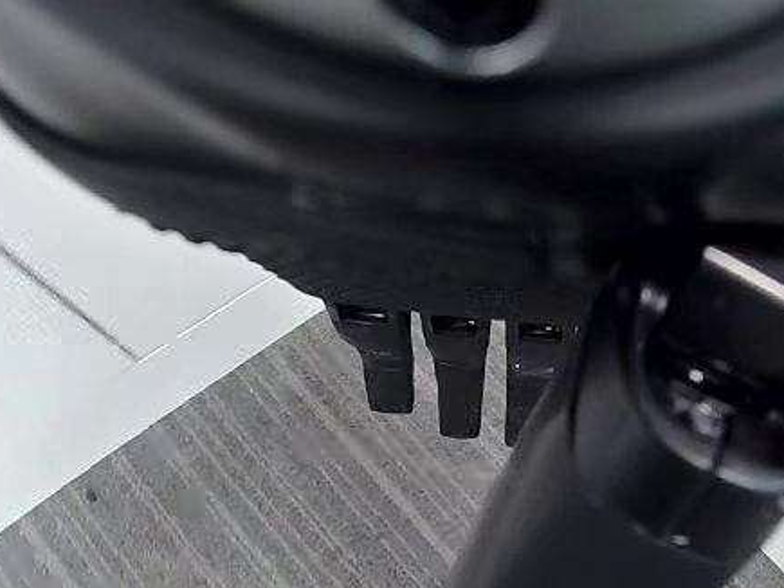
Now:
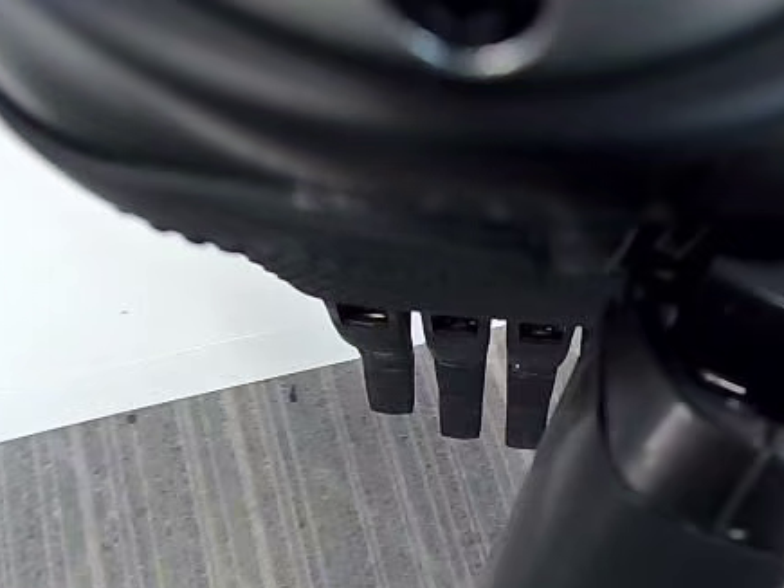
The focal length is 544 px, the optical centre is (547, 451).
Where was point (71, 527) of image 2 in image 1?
out of view
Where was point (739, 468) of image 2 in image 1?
on the gripper
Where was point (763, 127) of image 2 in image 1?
on the gripper
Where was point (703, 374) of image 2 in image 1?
on the gripper
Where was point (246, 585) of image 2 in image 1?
out of view
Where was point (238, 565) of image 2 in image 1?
out of view
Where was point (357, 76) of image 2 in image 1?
on the gripper
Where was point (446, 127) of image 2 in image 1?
on the gripper
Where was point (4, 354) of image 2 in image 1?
out of view
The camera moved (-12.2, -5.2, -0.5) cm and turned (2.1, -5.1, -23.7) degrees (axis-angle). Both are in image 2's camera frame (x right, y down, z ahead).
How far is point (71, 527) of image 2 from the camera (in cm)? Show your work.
In image 1: out of view, so can't triangulate
Depth: about 56.7 cm
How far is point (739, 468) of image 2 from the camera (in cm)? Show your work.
In image 1: it moves with the camera, so can't triangulate
Depth: about 5.1 cm
